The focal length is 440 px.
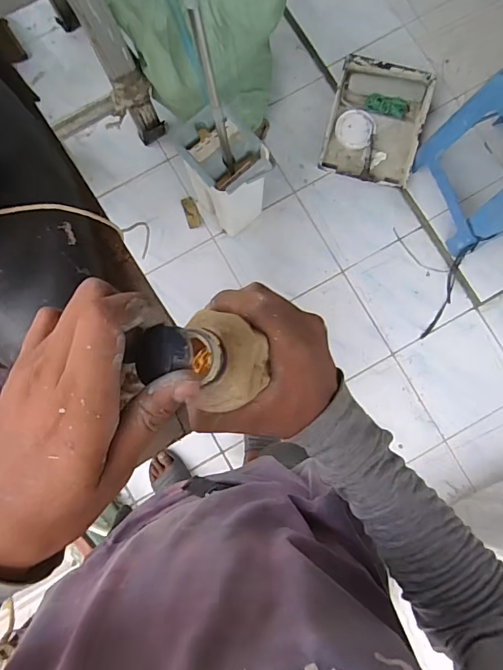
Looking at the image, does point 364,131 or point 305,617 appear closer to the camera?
point 305,617

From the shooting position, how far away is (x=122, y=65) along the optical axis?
45.22 inches

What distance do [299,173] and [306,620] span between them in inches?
54.51

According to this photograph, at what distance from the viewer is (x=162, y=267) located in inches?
56.44

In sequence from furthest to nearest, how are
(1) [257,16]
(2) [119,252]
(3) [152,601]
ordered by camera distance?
(1) [257,16] → (2) [119,252] → (3) [152,601]

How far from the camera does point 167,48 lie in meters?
1.151

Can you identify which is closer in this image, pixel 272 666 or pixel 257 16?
pixel 272 666

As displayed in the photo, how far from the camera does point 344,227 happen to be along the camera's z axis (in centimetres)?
143.5

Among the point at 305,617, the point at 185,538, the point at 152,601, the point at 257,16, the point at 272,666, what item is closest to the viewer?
the point at 272,666

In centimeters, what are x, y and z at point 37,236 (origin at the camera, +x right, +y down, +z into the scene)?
(-27.8, -12.8, 57.5)

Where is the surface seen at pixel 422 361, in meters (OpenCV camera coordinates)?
(0.524, 0.081, 1.358)

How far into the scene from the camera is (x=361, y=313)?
138.7cm

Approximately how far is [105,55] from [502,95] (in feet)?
3.188

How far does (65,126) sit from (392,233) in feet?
3.358

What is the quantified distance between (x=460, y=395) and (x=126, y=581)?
1251 millimetres

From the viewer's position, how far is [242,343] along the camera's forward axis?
0.820 feet

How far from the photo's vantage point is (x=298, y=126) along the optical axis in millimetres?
1456

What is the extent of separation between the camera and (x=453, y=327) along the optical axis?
1.361m

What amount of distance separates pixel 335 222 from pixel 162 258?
0.574m

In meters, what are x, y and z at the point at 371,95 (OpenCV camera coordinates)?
(0.377, -0.758, 1.396)

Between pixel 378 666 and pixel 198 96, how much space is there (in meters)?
1.253

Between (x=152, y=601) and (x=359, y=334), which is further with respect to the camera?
(x=359, y=334)

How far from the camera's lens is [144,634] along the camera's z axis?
0.867 ft
